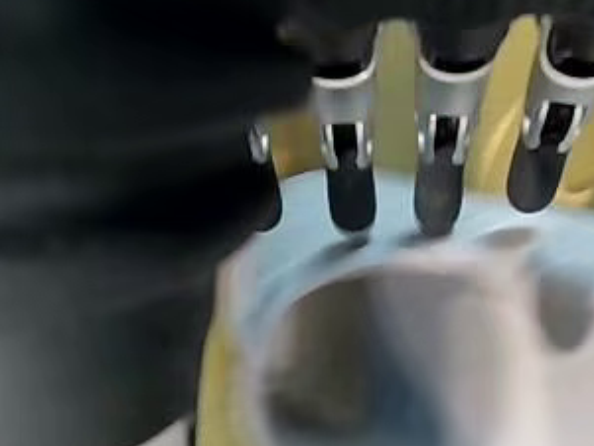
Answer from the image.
Please compare point <265, 216> and point <583, 241> and say which is nearer to the camera.
Point <265, 216>, I think.
Point <74, 421> or point <504, 271>, farther from camera?
Looks like point <504, 271>.
Distance, point <571, 441> to point <583, 241> in cm?
I'd say 3.8 cm.
camera to point <577, 348> distance pls
In cm, please.
11.1 cm from the camera.
Distance, point <74, 421> to point <549, 308> in cm?
Somewhere around 8.9 cm.
What's the distance to point <571, 441> from the camera position in cm?
It's 11.2 cm away.
What's the depth of point <549, 308> in this frame in cm?
That's 11.1 cm.
